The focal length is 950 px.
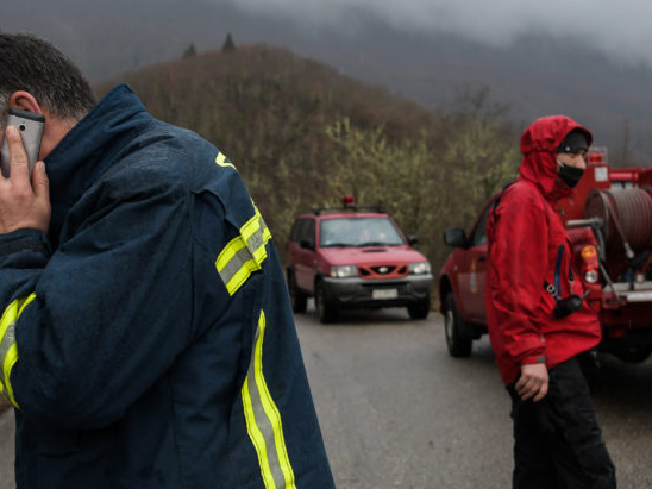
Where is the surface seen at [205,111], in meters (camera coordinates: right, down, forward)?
(-8.19, -9.03, 64.50)

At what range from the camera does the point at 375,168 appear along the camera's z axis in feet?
102

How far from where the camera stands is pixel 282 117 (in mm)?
74122

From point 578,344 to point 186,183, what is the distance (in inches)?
107

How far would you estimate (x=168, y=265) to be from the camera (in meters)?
1.52

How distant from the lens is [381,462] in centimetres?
671

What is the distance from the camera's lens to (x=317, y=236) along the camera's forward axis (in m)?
17.1

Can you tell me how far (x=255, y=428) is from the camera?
5.40ft

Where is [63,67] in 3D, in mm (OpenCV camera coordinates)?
(-501, -338, 1819)

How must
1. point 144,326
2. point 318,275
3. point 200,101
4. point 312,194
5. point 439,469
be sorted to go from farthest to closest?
1. point 200,101
2. point 312,194
3. point 318,275
4. point 439,469
5. point 144,326

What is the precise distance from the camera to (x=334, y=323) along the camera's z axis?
16.2 meters

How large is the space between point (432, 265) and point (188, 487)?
2471 cm

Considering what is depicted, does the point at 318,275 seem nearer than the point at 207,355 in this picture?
No

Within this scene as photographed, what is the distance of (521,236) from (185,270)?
2.64 meters

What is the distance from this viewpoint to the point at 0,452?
7.54 meters

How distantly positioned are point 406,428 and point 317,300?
8836 millimetres

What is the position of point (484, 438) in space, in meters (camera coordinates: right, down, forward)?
(1.22, 1.49, 7.25)

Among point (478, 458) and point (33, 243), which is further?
point (478, 458)

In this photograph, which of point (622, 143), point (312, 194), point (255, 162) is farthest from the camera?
point (255, 162)

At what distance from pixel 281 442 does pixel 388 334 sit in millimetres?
12675

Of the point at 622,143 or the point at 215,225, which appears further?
the point at 622,143

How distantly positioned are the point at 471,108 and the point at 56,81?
34.7 metres

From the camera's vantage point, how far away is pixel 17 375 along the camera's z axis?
147cm
